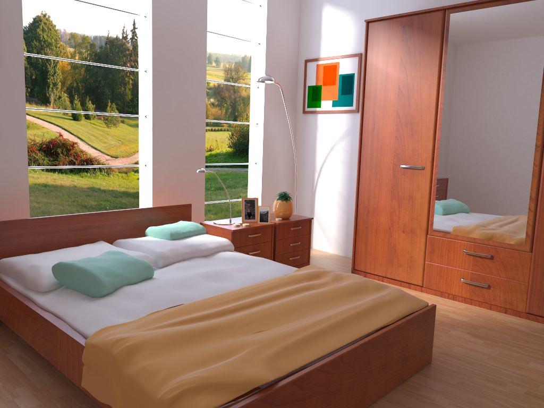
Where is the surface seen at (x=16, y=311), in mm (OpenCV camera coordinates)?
(-1222, 515, 2256)

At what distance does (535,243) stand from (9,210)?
3.24 m

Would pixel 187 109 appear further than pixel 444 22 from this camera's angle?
Yes

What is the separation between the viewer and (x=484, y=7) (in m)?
2.99

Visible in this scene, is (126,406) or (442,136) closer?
(126,406)

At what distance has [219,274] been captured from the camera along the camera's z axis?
2.61 metres

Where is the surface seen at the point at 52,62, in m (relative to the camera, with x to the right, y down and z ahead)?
(-2.32, -1.49, 4.97)

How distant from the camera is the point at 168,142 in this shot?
3.68 meters

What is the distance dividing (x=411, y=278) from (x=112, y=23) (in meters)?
4.25

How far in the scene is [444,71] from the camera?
320 centimetres

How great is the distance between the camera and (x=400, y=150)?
136 inches

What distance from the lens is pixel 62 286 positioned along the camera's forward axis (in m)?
2.32

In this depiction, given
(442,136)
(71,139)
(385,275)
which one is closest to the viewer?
(442,136)

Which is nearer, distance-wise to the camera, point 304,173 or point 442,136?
point 442,136

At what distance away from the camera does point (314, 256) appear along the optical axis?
14.4 ft

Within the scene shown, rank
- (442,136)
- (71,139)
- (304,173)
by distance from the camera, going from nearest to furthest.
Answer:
(442,136)
(304,173)
(71,139)

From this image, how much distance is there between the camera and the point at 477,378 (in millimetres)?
2186

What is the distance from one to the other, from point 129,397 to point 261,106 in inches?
130

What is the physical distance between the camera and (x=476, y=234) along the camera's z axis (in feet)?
10.3

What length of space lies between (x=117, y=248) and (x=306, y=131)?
2426 mm

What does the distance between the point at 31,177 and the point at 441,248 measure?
411 centimetres

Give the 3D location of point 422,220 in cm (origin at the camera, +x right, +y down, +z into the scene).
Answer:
(108, 12, 339)

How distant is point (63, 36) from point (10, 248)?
10.4 ft
